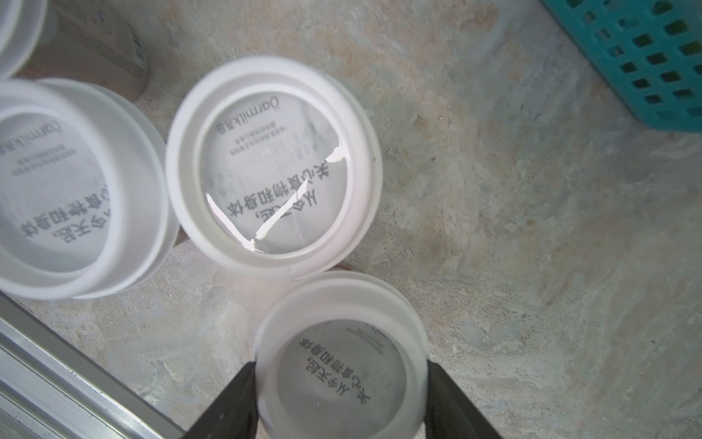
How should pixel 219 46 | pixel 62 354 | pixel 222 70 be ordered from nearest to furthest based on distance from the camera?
pixel 222 70 < pixel 219 46 < pixel 62 354

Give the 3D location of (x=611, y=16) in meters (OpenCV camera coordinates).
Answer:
(0.132, -0.098, 0.121)

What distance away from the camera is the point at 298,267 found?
8.5 centimetres

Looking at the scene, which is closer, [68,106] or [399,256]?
[68,106]

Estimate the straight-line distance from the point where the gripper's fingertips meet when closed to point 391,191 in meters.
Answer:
0.10

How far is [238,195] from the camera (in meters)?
0.09

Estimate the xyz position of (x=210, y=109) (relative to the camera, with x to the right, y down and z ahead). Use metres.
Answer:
(-0.041, -0.035, 0.077)

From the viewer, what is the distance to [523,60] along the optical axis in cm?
14.7

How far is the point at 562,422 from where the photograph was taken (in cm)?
18.3

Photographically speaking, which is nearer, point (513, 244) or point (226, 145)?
point (226, 145)

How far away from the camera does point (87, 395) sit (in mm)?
174

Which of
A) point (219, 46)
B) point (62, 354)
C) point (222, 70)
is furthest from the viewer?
point (62, 354)

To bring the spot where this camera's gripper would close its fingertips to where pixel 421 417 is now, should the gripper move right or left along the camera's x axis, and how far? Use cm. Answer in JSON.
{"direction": "right", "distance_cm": 2.8}

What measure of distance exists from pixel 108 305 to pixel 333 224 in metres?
0.18

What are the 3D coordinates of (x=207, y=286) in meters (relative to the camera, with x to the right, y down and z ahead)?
(-0.089, 0.035, 0.165)

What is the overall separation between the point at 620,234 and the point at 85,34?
31.2 centimetres

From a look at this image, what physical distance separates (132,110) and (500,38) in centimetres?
18.9

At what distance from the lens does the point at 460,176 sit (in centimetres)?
15.7

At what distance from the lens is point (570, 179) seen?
15.7cm

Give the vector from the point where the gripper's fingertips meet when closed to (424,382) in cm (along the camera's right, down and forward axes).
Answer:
(3.0, 0.1, -0.7)

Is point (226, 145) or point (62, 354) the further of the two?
point (62, 354)

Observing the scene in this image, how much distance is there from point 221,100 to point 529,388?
0.25 m

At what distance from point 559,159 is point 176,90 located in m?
0.24

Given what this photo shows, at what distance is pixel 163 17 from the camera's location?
0.14 metres

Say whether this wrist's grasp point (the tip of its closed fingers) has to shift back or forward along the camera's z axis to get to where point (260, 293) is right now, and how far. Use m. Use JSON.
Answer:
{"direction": "forward", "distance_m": 0.071}

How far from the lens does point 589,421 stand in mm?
183

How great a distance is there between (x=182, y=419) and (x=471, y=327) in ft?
0.71
